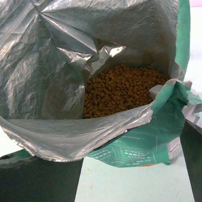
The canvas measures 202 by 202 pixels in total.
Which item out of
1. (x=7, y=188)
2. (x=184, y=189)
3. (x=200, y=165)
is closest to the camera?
(x=7, y=188)

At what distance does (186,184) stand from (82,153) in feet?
1.237

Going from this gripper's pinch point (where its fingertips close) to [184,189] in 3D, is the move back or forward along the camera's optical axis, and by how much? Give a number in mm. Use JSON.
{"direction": "forward", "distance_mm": 211}

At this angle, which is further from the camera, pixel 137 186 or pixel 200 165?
pixel 137 186

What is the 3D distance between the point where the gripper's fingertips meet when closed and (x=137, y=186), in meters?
0.288

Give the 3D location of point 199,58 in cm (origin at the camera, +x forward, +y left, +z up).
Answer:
(48.8, -28.7, 12.5)

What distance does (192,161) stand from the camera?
108 millimetres

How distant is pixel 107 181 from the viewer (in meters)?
0.394

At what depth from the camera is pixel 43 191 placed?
0.276 feet

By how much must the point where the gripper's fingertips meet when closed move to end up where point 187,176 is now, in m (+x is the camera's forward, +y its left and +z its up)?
(0.219, -0.161, -0.148)

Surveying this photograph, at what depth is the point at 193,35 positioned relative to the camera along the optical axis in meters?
0.527

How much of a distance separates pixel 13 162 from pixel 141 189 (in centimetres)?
36.3

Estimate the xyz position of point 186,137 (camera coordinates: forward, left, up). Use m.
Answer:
(0.122, -0.061, -0.027)

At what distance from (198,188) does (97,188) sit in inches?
12.97

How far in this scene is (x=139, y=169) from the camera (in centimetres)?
39.2

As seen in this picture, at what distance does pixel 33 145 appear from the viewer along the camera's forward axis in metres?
0.076

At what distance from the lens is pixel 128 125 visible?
0.077 meters

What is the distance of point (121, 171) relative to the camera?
0.397 meters

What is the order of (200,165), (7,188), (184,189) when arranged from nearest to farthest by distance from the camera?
1. (7,188)
2. (200,165)
3. (184,189)

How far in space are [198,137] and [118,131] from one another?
0.175ft

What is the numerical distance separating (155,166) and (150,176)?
0.079 feet

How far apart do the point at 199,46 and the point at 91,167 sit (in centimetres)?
45.7

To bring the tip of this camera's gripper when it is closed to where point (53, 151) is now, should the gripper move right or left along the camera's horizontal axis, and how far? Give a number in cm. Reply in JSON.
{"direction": "left", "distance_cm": 4.4}

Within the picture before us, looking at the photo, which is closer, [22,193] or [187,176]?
[22,193]

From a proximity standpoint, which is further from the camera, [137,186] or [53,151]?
[137,186]

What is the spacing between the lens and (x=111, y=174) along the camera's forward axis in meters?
0.398

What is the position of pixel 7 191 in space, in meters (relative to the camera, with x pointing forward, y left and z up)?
(0.065, 0.030, -0.029)
